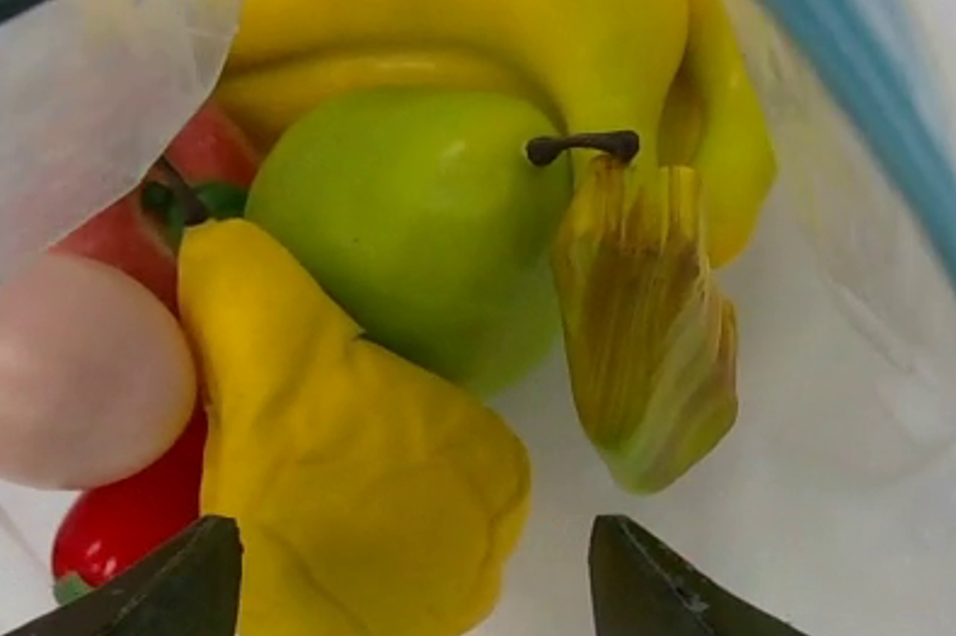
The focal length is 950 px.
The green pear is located 6.2 cm from the end effector's fingertips.
